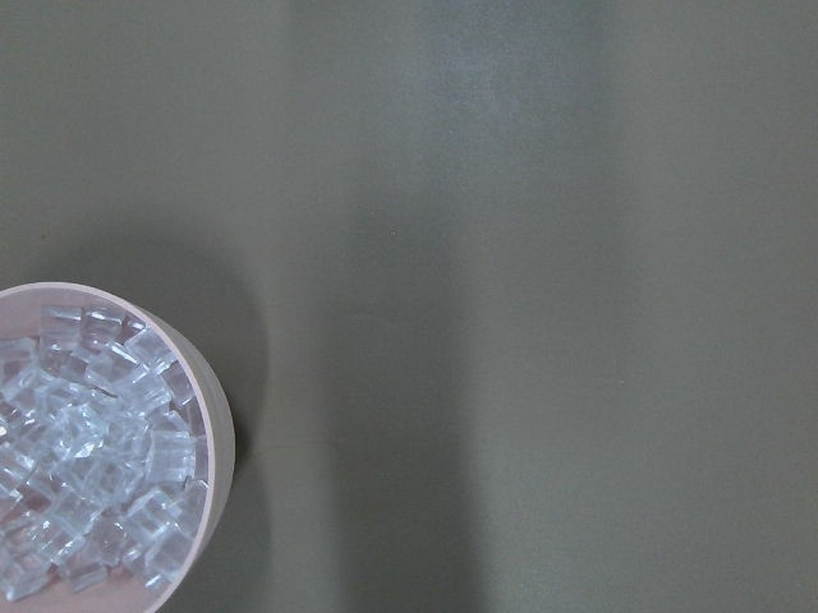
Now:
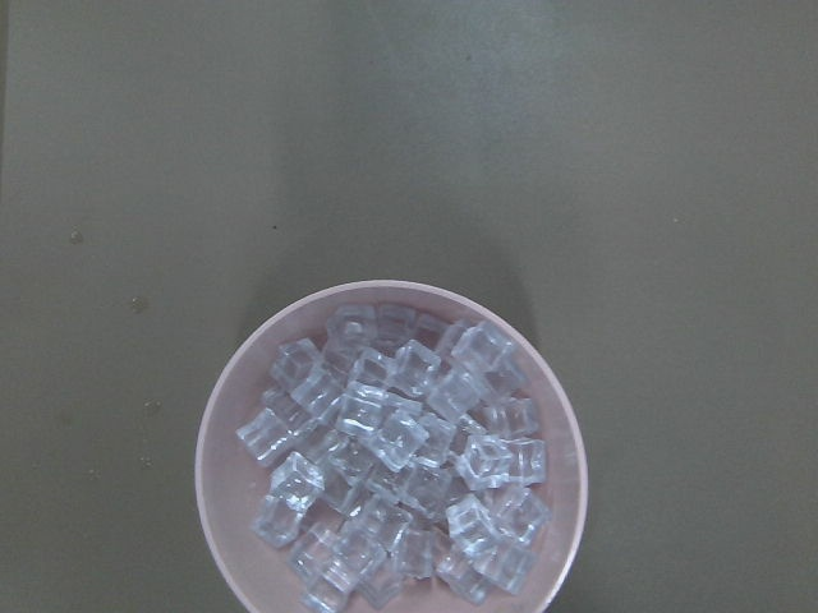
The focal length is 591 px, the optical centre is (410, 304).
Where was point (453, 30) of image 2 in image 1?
[202, 57]
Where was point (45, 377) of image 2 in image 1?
out of view
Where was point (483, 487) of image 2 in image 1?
[164, 479]
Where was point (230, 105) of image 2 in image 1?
[10, 125]
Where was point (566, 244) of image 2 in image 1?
[294, 255]
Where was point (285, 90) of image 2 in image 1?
[57, 111]
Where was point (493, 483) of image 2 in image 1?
[175, 476]
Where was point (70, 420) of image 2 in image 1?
out of view
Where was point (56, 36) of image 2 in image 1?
out of view
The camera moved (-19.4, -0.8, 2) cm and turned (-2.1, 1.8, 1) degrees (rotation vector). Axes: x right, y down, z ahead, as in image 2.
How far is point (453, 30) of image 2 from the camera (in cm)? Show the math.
Match in image 1: (202, 57)
Lens distortion: small
Corrected for the turn = (202, 57) rotated by (2.1, -1.8, -1) degrees = (173, 32)
Parallax in x = 173 - 453 = -280 px
Pixels from centre = 173 - 410 = -237 px
Depth = (focal length * move right - pixels from centre * move ahead) / parallax = (591 * (-19.4) - (-237) * 2) / (-280) = (-11465.4 - (-474)) / (-280) = -10991.4 / (-280) = 39.3 cm
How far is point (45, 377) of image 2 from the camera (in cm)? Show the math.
Match in image 1: out of view, so can't triangulate
Depth by eye ≈ 42.3 cm
